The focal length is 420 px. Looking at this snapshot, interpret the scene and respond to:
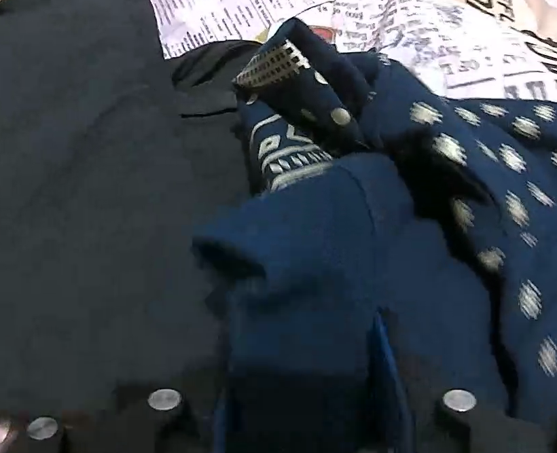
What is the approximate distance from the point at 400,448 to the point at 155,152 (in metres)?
0.151

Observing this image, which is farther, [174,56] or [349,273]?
[174,56]

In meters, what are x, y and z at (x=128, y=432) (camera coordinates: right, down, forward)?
(-0.029, 0.039, 0.069)

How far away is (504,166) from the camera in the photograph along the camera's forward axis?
0.148m

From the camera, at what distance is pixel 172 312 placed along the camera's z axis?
138mm

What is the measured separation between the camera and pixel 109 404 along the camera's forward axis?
12.2 cm

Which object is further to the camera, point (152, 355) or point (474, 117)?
point (474, 117)

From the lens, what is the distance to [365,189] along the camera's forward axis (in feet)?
0.417

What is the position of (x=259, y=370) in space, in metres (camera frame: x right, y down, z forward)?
(-0.005, 0.034, 0.096)

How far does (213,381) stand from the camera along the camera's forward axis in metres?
0.090

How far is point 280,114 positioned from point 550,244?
0.126 m

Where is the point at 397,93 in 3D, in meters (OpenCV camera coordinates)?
(0.045, -0.052, 0.152)

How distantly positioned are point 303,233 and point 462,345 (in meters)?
0.070

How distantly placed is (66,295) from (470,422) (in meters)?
0.132

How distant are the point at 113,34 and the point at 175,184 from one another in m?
0.107

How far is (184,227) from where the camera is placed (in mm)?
156

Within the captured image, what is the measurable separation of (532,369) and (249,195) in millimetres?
140

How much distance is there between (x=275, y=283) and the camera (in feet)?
0.329

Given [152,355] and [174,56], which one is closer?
[152,355]

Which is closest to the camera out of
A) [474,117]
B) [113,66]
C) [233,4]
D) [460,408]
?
[460,408]

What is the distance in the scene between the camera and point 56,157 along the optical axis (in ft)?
0.522

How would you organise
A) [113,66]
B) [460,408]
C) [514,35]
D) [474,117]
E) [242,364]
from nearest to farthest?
1. [460,408]
2. [242,364]
3. [474,117]
4. [113,66]
5. [514,35]

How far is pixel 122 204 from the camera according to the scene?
157 millimetres
